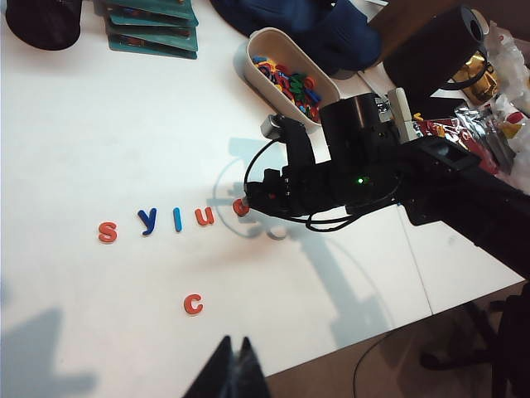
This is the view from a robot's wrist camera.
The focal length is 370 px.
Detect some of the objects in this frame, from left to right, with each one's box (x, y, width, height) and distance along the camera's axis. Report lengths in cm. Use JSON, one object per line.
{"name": "green card pack", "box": [107, 5, 91, 22], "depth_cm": 52.3}
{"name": "green card pack", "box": [107, 22, 91, 29], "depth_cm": 58.6}
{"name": "green card pack", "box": [108, 34, 89, 26], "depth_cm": 53.9}
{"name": "blue letter", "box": [137, 208, 20, 28], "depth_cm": 47.5}
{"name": "blue letter", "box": [173, 207, 9, 25], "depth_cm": 49.7}
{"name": "beige plastic container", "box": [243, 27, 97, 106], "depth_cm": 65.4}
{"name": "black cup", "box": [383, 6, 104, 94], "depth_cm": 80.0}
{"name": "clear plastic bag", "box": [484, 22, 46, 94], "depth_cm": 100.8}

